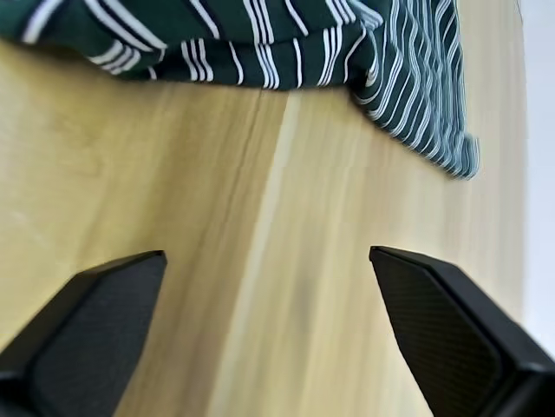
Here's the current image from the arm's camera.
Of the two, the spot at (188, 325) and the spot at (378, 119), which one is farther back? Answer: the spot at (378, 119)
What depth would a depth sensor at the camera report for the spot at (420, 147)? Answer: 24.5 centimetres
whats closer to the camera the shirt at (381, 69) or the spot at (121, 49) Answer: the spot at (121, 49)
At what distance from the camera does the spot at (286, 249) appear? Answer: 15.6 centimetres
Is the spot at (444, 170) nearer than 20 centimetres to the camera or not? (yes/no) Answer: no
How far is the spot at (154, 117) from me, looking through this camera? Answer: 11.6 centimetres
